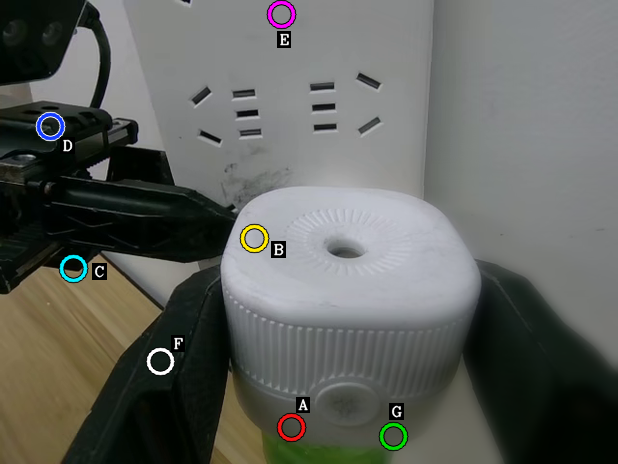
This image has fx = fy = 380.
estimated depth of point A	81mm.
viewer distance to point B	85mm.
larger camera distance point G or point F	Point G.
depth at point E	97mm.
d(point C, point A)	111mm.
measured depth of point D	126mm.
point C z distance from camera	145mm.
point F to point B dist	33mm.
